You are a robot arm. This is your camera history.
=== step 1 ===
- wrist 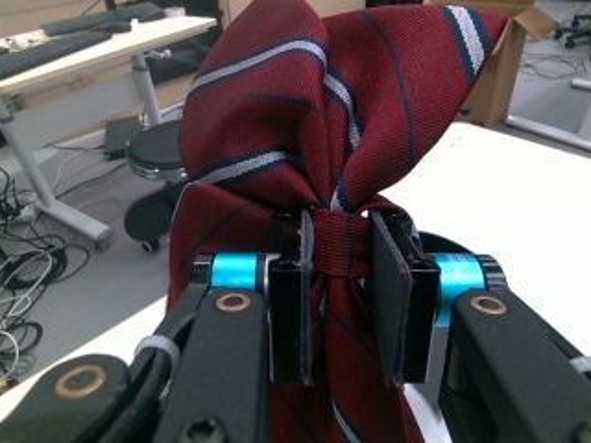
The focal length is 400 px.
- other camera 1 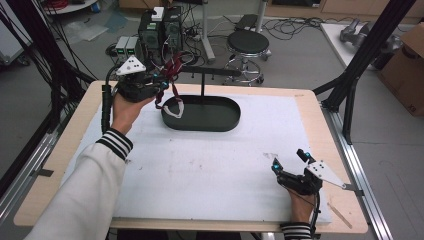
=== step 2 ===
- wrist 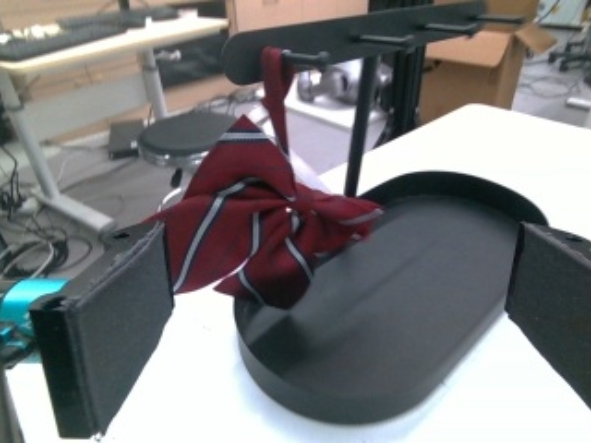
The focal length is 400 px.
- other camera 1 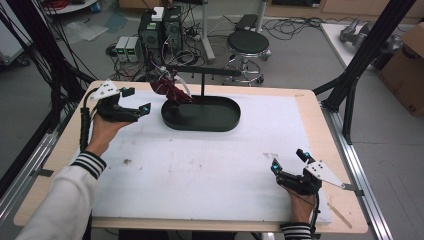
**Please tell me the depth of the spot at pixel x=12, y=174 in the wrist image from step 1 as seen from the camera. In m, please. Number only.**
1.95

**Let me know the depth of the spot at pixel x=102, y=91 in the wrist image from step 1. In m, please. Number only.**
1.68

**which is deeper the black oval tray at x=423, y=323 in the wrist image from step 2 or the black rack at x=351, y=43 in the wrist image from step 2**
black oval tray

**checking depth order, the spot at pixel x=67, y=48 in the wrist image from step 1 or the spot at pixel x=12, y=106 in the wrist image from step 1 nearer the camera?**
spot at pixel x=67, y=48 in the wrist image from step 1

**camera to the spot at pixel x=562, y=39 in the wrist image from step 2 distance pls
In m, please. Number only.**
3.79

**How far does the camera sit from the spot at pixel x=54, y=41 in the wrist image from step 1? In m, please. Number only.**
1.28

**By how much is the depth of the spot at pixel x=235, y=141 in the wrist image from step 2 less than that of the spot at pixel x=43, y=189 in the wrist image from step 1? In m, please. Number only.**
1.37

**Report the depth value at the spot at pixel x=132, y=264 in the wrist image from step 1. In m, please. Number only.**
1.42

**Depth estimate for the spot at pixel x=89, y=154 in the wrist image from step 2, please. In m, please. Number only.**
2.12

